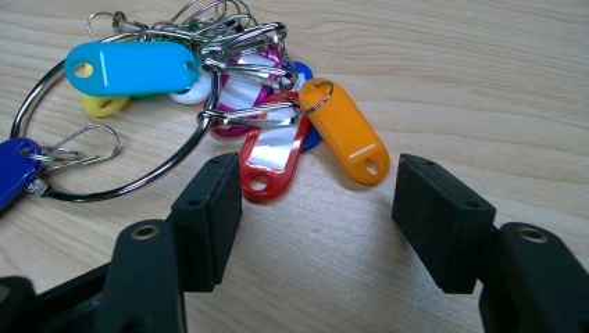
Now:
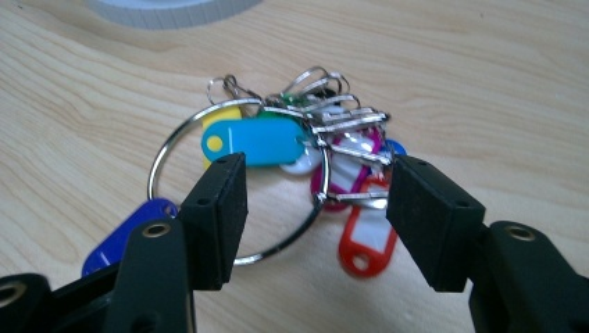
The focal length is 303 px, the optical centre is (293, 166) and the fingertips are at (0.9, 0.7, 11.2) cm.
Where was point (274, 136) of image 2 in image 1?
[157, 60]
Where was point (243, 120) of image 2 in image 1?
[118, 43]
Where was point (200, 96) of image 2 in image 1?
[86, 38]
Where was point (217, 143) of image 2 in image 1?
[86, 70]
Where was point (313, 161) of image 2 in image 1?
[206, 88]
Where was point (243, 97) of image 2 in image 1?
[131, 31]
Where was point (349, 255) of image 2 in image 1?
[246, 179]
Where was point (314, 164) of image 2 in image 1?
[207, 91]
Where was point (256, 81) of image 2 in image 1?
[152, 19]
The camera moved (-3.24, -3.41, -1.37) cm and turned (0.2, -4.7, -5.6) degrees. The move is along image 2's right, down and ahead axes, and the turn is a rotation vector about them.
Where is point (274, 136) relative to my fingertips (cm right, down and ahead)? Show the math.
Same point in image 1: (157, 60)
Lens distortion: small
Corrected for the turn = (157, 60) rotated by (-0.2, 4.7, 5.6) degrees = (196, 53)
Disparity in y = 53 - 136 = -83 px
Pixels from centre = 53 - 166 = -113 px
Depth = (focal length × move down - pixels from centre × move ahead) / disparity = (303 × (-3.41) - (-113) × (-1.37)) / (-83) = (-1033.23 - 154.81) / (-83) = -1188.04 / (-83) = 14.3 cm
Right of the camera = (x - centre x) × depth / focal length = (274 - 293) × 14.3 / 303 = -0.9 cm
Down from the camera = (y - centre y) × depth / focal length = (136 - 166) × 14.3 / 303 = -1.4 cm
Offset = (right, down, depth) - fingertips = (-0.9, -1.4, 14.3) - (0.9, 0.7, 11.2) = (-1.8, -2.1, 3.1) cm
Between the fingers? no
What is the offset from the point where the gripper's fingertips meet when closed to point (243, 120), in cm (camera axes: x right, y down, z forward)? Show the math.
Same point in image 1: (118, 43)
Lens distortion: small
Corrected for the turn = (118, 43) rotated by (-0.2, 4.7, 5.6) degrees = (162, 35)
Disparity in y = 35 - 120 = -85 px
Pixels from centre = 35 - 166 = -131 px
Depth = (focal length × move down - pixels from centre × move ahead) / disparity = (303 × (-3.41) - (-131) × (-1.37)) / (-85) = (-1033.23 - 179.47) / (-85) = -1212.7 / (-85) = 14.3 cm
Right of the camera = (x - centre x) × depth / focal length = (243 - 293) × 14.3 / 303 = -2.4 cm
Down from the camera = (y - centre y) × depth / focal length = (120 - 166) × 14.3 / 303 = -2.2 cm
Offset = (right, down, depth) - fingertips = (-2.4, -2.2, 14.3) - (0.9, 0.7, 11.2) = (-3.3, -2.9, 3.1) cm
Between the fingers? no
